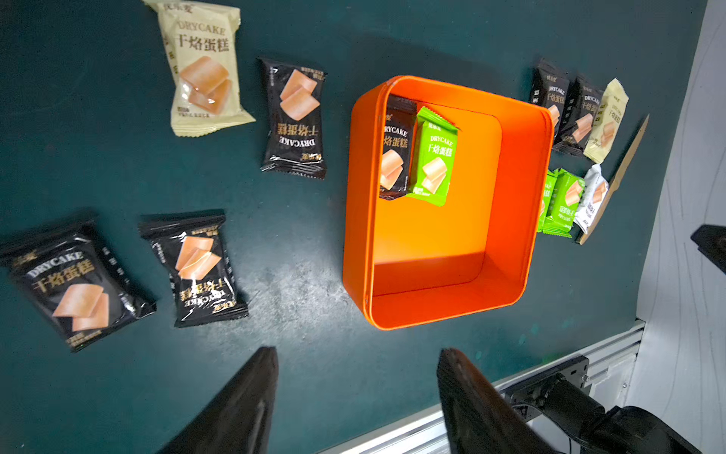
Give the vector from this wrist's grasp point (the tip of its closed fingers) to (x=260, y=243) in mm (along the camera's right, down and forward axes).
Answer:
(-83, -33, 116)

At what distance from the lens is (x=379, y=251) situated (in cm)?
25.2

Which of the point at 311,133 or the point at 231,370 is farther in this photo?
the point at 231,370

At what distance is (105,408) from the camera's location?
0.19 m

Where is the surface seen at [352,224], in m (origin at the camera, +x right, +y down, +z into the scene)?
(-0.006, 0.002, 0.218)

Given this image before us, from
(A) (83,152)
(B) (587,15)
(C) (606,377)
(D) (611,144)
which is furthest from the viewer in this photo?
(C) (606,377)

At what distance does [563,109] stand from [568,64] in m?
0.05

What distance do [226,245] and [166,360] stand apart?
0.10 metres

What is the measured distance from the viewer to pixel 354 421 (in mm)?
287

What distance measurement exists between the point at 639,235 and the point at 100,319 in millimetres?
726

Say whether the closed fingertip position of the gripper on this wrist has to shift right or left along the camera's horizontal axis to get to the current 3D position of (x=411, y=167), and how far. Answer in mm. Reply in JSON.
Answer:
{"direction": "right", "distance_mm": 49}

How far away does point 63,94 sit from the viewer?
0.15 m

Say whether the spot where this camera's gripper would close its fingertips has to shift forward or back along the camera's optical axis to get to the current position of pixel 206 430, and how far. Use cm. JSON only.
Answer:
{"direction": "back", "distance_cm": 4.2}

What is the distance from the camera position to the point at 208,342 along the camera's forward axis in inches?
8.30

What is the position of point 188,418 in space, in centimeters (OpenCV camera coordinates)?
(-14.6, 15.8, 21.6)

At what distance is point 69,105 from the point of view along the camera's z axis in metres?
0.15

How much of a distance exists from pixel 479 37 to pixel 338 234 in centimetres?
22.9

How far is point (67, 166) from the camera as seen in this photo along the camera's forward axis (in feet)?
0.52

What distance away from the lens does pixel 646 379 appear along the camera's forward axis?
539mm

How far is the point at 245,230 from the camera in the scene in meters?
0.20

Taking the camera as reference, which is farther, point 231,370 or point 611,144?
point 611,144

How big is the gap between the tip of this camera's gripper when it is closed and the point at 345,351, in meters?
0.18

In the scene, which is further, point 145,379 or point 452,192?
point 452,192

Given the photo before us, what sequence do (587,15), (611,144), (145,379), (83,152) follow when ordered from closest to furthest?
1. (83,152)
2. (145,379)
3. (587,15)
4. (611,144)

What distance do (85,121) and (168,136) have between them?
43 mm

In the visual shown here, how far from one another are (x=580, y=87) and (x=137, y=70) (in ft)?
1.40

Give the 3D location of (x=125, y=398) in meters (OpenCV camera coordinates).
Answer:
(-0.181, 0.128, 0.196)
